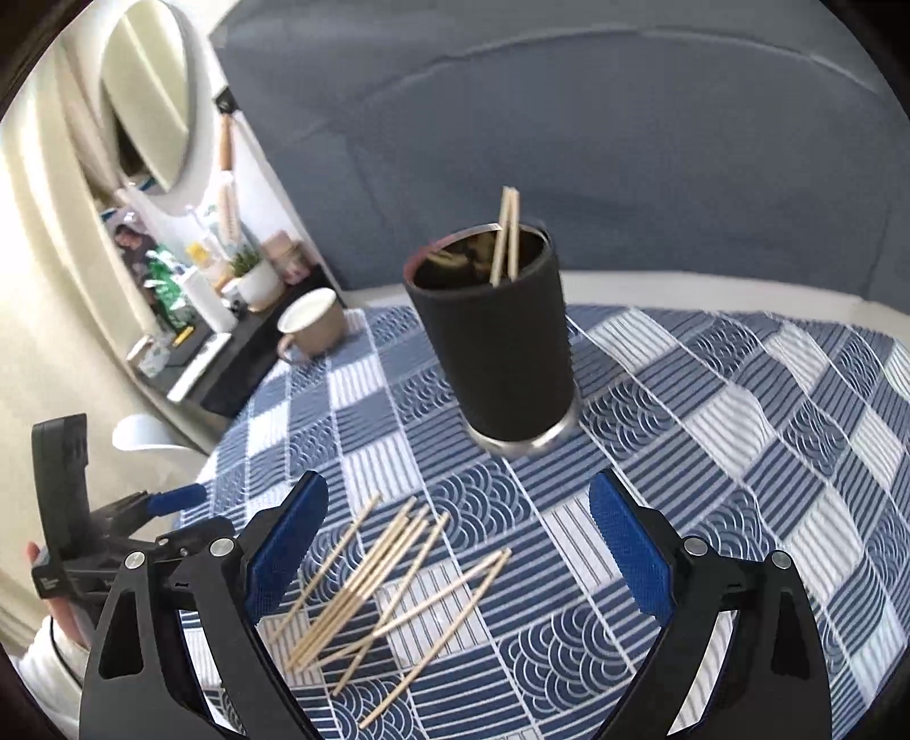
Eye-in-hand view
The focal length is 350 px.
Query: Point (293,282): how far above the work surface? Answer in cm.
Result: 7.0
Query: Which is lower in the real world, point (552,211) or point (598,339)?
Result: point (598,339)
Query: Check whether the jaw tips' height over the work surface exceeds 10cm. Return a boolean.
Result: True
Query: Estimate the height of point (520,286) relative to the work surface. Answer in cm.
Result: 15.5
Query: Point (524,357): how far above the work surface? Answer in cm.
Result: 10.3
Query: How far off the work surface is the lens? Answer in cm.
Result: 26.4
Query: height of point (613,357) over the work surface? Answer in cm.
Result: 0.0
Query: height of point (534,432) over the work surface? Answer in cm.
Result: 1.8
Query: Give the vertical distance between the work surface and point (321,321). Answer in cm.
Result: 5.5
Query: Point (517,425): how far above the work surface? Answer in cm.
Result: 3.4
